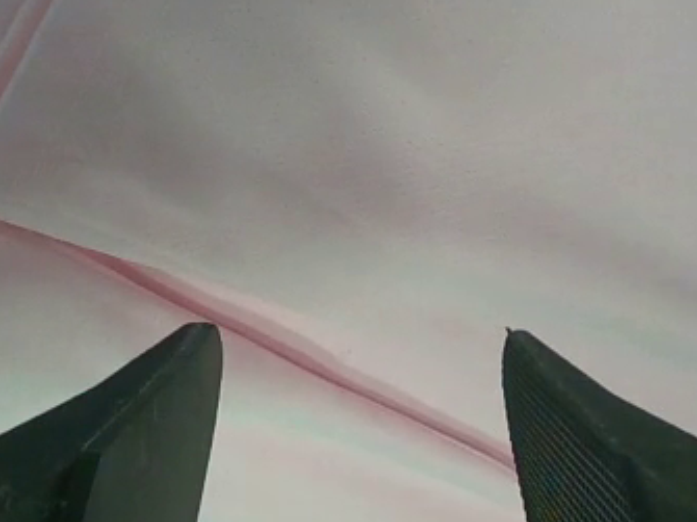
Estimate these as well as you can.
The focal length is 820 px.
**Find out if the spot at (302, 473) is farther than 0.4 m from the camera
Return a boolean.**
False

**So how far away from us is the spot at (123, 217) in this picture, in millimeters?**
It's roughly 178 mm from the lens.

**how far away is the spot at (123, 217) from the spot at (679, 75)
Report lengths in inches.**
The distance is about 5.0 in.

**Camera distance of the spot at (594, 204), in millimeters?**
Approximately 203 mm.

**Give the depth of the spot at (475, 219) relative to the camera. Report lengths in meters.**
It's 0.199 m away.

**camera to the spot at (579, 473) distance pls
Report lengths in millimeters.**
Roughly 94 mm from the viewpoint.

